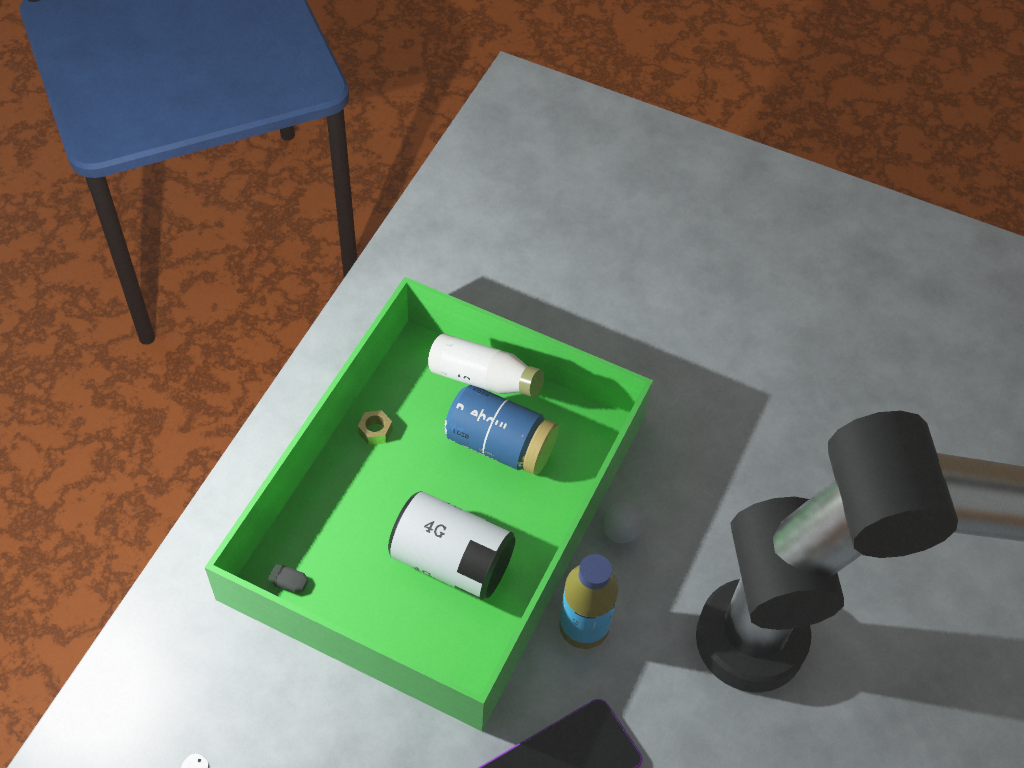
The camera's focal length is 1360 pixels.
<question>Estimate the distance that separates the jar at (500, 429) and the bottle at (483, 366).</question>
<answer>0.07m</answer>
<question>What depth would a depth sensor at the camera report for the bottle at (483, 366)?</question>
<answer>1.42m</answer>
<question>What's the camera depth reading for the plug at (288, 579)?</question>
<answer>1.36m</answer>
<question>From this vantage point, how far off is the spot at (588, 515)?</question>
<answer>1.39m</answer>
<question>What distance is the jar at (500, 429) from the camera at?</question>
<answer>1.41m</answer>
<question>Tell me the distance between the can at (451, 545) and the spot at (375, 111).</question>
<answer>1.58m</answer>
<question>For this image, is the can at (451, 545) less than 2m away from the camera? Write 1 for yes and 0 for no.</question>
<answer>1</answer>
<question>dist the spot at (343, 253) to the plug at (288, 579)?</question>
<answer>1.14m</answer>
